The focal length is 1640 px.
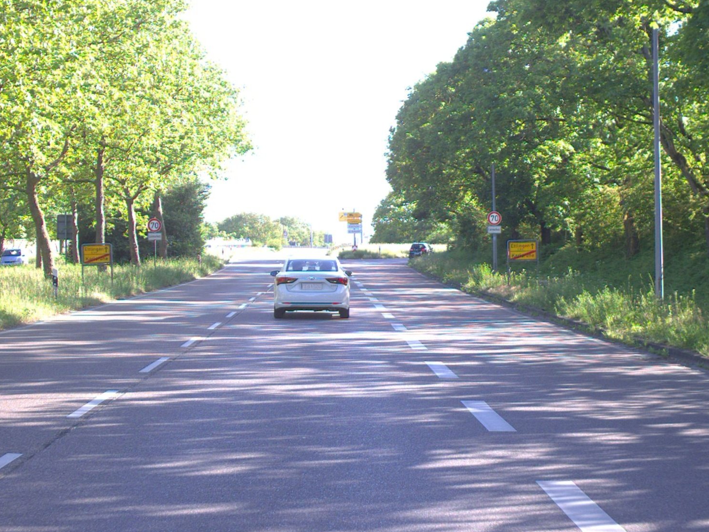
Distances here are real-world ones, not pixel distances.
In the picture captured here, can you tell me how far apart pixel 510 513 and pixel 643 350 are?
18.3 m

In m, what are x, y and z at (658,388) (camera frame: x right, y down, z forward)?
(3.71, 1.49, 20.10)

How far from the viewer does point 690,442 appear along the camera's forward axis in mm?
14389

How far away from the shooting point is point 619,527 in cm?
972

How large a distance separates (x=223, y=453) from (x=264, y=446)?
46 cm

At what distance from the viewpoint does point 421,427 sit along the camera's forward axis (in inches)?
605

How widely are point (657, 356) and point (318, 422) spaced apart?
40.1 ft

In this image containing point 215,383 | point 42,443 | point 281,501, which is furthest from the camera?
point 215,383

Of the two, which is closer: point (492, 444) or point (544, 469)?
point (544, 469)

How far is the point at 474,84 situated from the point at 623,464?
6033cm

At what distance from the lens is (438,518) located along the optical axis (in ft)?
32.5

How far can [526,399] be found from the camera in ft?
61.0

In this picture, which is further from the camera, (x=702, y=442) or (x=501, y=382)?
(x=501, y=382)

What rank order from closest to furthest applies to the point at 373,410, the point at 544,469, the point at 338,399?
the point at 544,469
the point at 373,410
the point at 338,399

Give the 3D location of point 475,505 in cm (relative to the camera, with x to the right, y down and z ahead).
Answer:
(78, 152, 1049)

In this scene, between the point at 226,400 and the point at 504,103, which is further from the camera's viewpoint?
the point at 504,103

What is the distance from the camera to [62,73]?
38797 millimetres

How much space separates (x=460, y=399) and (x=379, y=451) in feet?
16.9

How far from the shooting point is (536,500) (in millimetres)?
10844

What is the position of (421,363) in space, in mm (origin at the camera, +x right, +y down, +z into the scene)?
(1005, 1456, 24648)

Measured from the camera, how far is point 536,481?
11.6 m

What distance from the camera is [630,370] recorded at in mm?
23021

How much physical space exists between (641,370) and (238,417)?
848 centimetres
